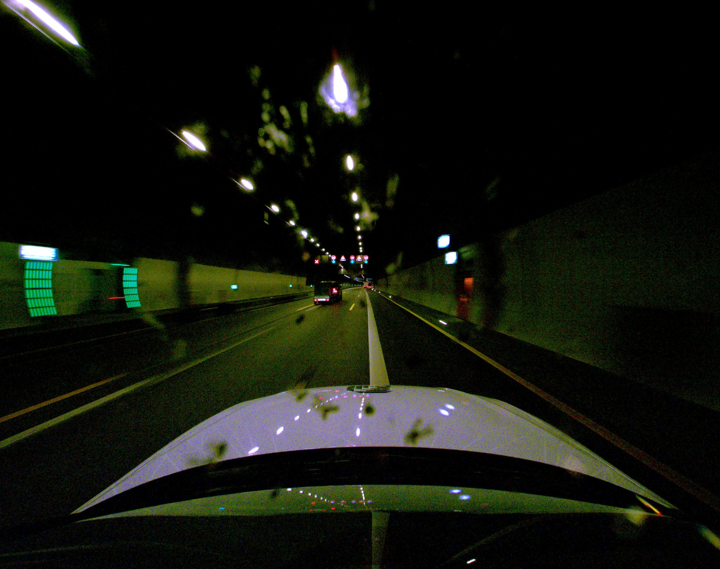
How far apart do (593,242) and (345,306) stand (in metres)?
15.1

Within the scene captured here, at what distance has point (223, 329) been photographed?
9612 mm

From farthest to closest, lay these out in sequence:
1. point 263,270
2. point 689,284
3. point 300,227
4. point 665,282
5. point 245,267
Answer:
point 263,270
point 300,227
point 245,267
point 665,282
point 689,284

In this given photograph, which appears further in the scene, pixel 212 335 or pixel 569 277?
pixel 212 335

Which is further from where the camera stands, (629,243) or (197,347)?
(197,347)

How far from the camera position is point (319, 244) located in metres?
40.6

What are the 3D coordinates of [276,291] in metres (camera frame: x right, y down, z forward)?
(-12.32, 1.19, 37.34)

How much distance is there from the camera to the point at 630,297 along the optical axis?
432 cm

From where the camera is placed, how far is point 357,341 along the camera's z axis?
7.20 metres

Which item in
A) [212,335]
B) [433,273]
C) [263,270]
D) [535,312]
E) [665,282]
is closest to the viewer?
[665,282]

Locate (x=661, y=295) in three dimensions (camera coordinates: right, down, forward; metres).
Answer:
(4.25, 0.18, 3.87)

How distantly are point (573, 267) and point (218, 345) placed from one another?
8.41 m

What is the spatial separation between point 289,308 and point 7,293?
36.5ft

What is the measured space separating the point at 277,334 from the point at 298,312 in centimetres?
677

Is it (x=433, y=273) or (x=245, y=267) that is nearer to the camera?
(x=433, y=273)

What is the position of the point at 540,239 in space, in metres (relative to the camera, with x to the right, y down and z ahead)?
(4.15, -1.02, 6.37)

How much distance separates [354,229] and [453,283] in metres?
19.0

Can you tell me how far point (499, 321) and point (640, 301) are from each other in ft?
13.8

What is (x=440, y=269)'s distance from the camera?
50.2 ft

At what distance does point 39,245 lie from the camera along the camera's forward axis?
32.5 ft

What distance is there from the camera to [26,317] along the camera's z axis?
9820mm

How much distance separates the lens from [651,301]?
400cm

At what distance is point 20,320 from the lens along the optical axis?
965 cm
